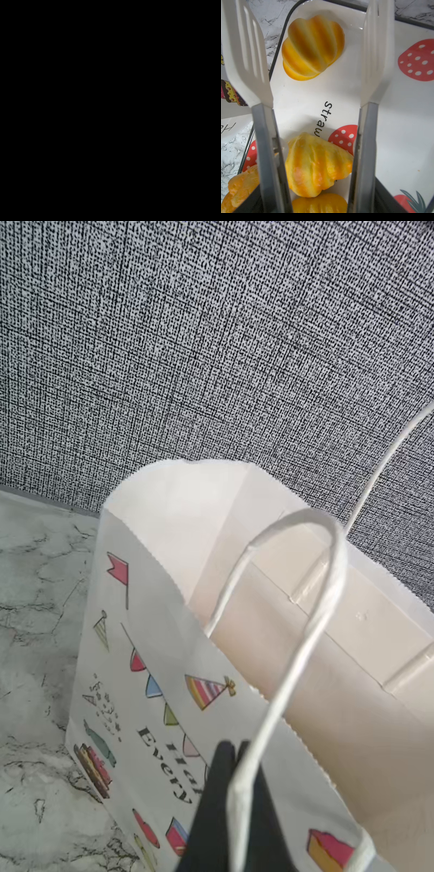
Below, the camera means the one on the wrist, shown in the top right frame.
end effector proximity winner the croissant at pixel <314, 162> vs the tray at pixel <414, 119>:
croissant
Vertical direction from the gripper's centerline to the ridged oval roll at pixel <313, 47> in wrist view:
up
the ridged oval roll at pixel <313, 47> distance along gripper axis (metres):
0.088
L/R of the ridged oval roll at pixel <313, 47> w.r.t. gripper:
left
